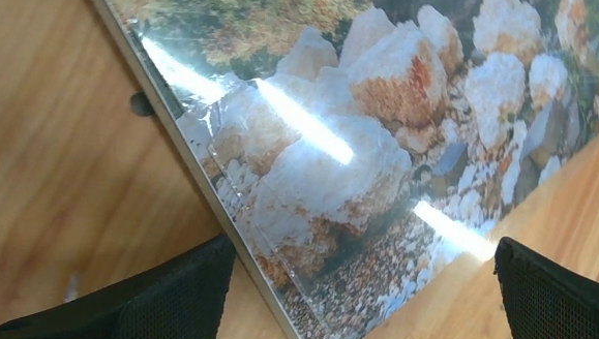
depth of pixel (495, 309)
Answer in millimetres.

229 millimetres.

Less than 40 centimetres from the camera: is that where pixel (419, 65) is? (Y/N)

Y.

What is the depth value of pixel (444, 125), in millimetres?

186 millimetres.

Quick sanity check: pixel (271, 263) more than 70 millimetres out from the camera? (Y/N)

Y.

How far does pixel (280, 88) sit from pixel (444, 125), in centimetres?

7.7 centimetres.

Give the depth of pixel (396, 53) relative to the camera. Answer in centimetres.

16.9 centimetres.

